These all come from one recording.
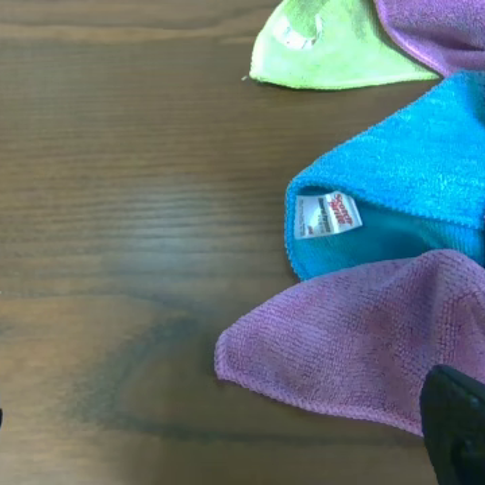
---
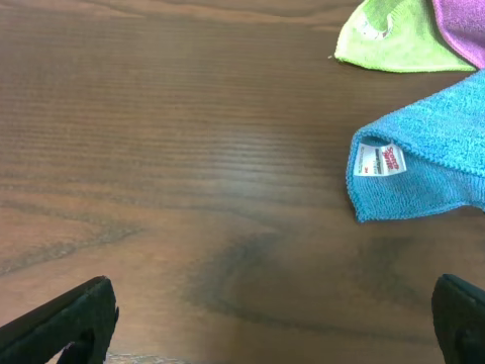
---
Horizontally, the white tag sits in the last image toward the right.
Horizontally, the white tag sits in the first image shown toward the right.
